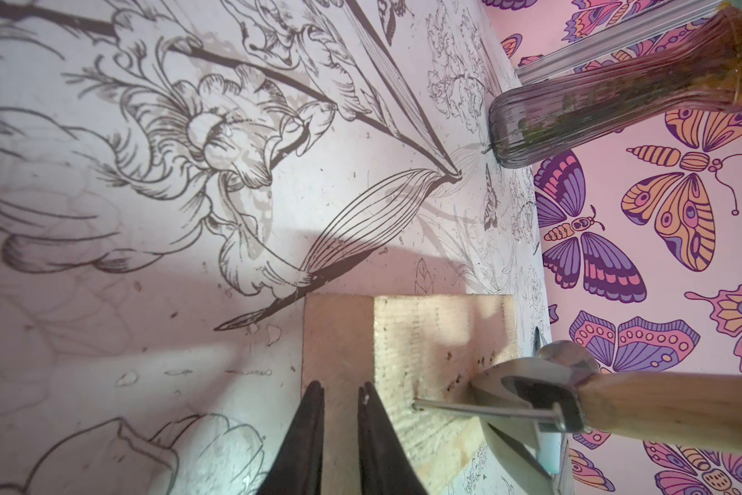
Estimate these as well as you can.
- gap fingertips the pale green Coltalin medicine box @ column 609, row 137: not found
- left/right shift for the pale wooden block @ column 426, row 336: right 37 millimeters
